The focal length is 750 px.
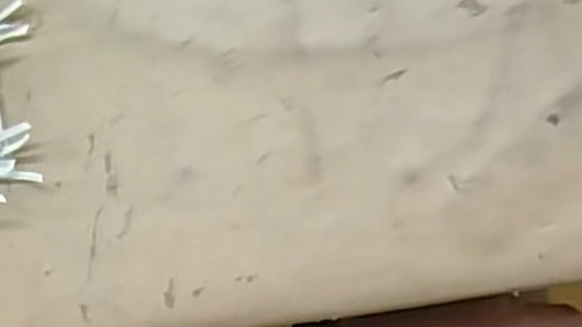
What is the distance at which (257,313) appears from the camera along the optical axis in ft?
1.038

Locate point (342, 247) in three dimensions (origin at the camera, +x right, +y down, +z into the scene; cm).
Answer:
(2.0, 3.4, 31.9)

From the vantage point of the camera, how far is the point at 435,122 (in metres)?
0.325

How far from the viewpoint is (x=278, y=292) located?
316 millimetres

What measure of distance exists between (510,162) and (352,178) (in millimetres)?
61

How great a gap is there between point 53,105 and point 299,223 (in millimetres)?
118

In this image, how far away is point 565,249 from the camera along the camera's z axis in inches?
12.79

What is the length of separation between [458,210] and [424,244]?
0.019 m

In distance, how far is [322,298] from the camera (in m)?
0.319

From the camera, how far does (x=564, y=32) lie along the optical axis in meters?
0.332

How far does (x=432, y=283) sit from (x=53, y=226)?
6.27 inches

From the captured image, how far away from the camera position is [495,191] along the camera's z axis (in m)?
0.323

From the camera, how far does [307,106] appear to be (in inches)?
12.67

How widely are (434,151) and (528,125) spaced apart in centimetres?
3.7

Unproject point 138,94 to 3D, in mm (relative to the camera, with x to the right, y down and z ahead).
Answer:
(-66, -30, 320)

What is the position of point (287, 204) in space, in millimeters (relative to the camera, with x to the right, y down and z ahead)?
(-3, 17, 319)

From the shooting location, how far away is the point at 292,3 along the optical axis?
325 millimetres

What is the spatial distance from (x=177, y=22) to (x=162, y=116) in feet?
0.136
